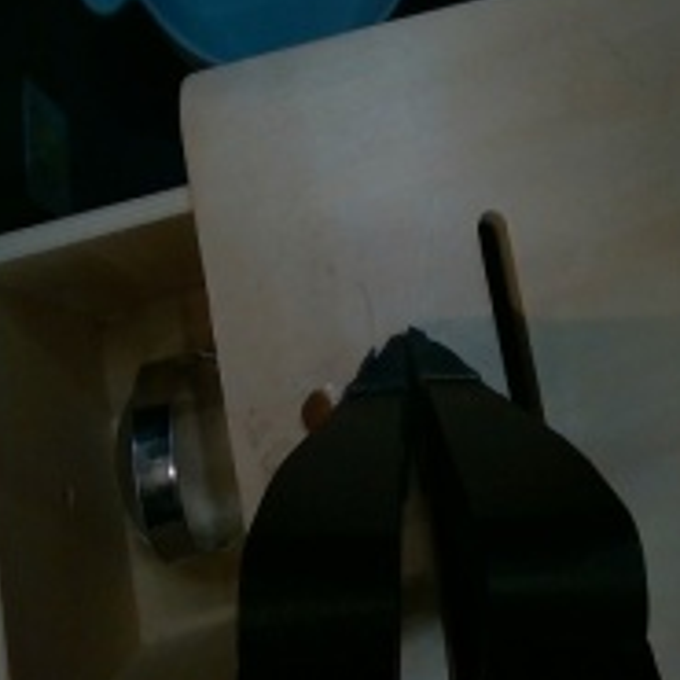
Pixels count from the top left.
From the lens, point (317, 604) is about 7.2cm away.
The z-distance from the camera to point (457, 428) is 9.8cm.
The picture puts point (527, 457) at a depth of 8.7cm.
Point (284, 520) sits 7.9cm from the camera.
